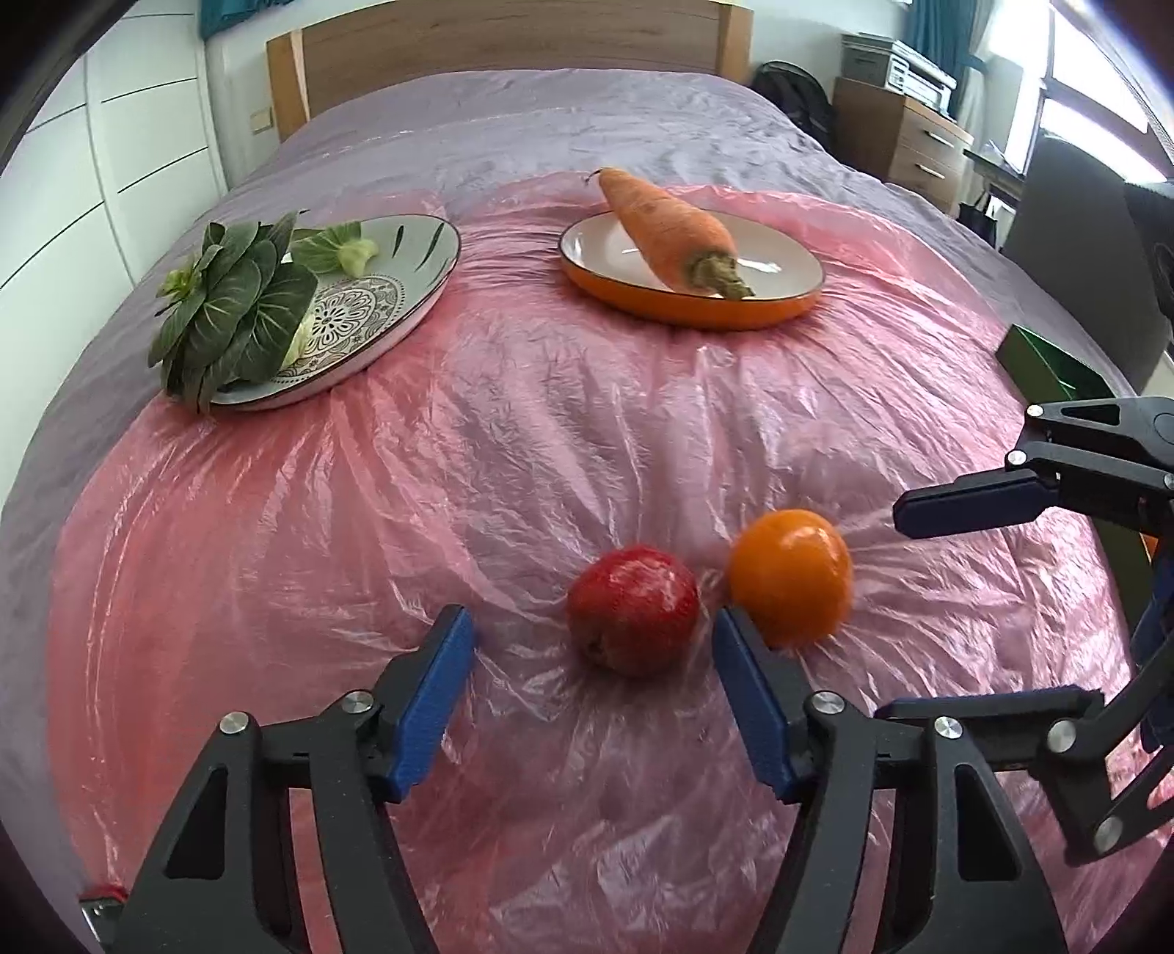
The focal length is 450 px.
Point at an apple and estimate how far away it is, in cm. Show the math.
Pixel: (633, 609)
Opposite edges: (611, 671), (654, 548)
Size in the image = sqrt((654 - 611)^2 + (671 - 548)^2) = 130 px
Real size: about 3.4 cm
Distance = focal length * real size / size in the image = 450 * 3.4 / 130 = 11.8 cm
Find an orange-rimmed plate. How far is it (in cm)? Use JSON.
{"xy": [778, 293], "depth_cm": 21.9}
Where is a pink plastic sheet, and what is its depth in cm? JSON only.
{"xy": [514, 455], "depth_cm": 15.4}
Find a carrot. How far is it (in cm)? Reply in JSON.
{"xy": [665, 220], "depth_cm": 21.4}
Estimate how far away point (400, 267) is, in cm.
26.7
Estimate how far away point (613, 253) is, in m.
0.25
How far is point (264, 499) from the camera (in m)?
0.14
